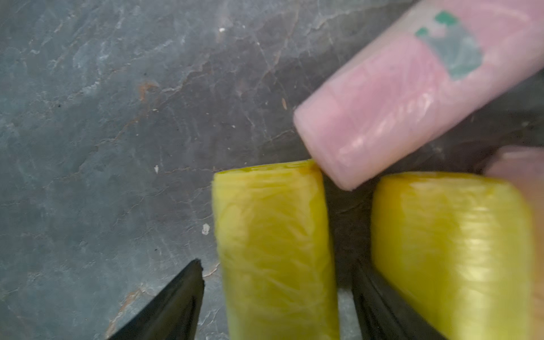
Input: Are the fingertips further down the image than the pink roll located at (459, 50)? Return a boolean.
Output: true
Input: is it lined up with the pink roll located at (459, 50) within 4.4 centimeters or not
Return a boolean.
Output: false
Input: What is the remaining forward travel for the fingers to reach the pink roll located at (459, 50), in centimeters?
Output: approximately 0.6 centimeters
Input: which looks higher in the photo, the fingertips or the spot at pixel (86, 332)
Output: the fingertips
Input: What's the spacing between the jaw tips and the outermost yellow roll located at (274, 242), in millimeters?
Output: approximately 28 millimeters
